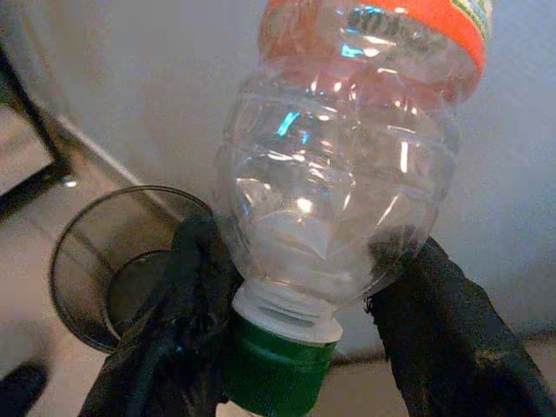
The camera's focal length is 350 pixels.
What's the camera's distance to the green cap @ (x=278, y=382)?
(A) 4 cm
(B) 7 cm
-> B
Quick check: how far is the green cap @ (x=278, y=382) from the surface at (x=501, y=325)?
(A) 4 cm
(B) 7 cm
-> A
Please tell me the depth of the surface at (x=302, y=383) as seen from the camera.
(A) 4 cm
(B) 14 cm
(C) 7 cm
(D) 27 cm
-> C
I'd like the distance from the camera to the surface at (x=306, y=268).
(A) 7 cm
(B) 15 cm
-> A
How far is the surface at (x=441, y=310) from the surface at (x=284, y=284)? No need to be exact.
-> 3 cm
